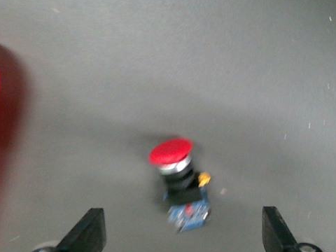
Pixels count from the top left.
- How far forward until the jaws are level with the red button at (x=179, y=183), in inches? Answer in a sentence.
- Ignoring sideways offset, the red button at (x=179, y=183) is ahead of the fingertips along the gripper's axis by 2.7in.
